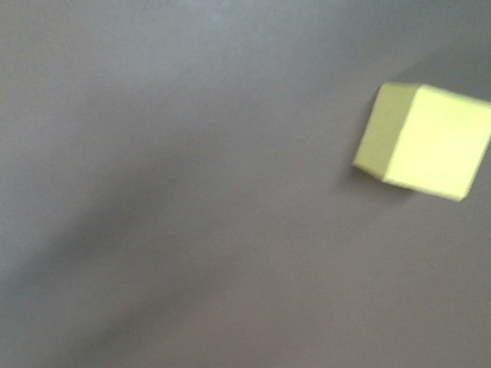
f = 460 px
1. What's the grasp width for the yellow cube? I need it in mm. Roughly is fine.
81 mm
